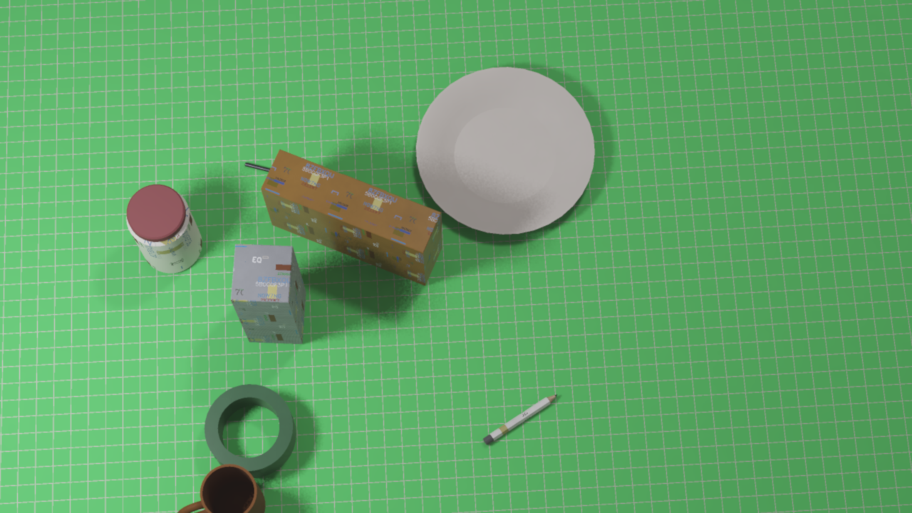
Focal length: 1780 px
Please determine how far apart the jar located at <164, 228> and the box located at <268, 293> are.
1) 64 cm
2) 34 cm
3) 18 cm
3) 18 cm
Tell me the distance between the camera and the jar located at <164, 228>.
1) 218 cm
2) 458 cm
1) 218 cm
Report the depth value at the box located at <268, 293>.
1) 209 cm
2) 436 cm
1) 209 cm
In this image, is the spot at <526, 120> over 100 cm away from the camera?
1) Yes
2) No
1) Yes
